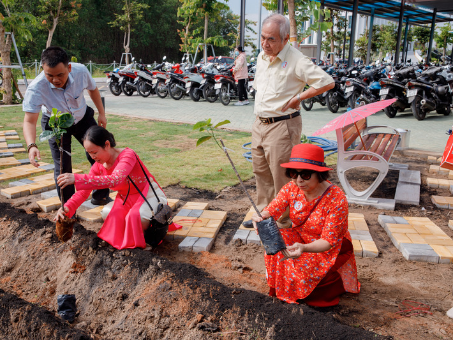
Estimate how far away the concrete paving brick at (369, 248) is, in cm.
313.7
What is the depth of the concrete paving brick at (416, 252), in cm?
308.8
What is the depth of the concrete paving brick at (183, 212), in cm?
394.1
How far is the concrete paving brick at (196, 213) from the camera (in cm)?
391.6
